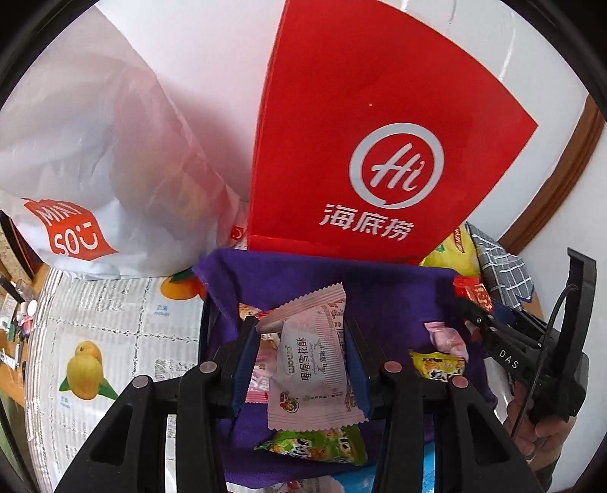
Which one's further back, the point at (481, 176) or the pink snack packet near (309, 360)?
the point at (481, 176)
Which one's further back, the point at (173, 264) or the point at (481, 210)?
the point at (481, 210)
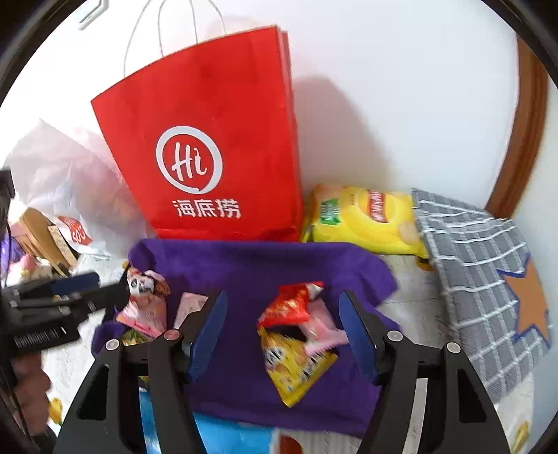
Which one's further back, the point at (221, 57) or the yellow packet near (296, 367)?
the yellow packet near (296, 367)
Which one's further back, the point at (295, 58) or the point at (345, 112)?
the point at (345, 112)
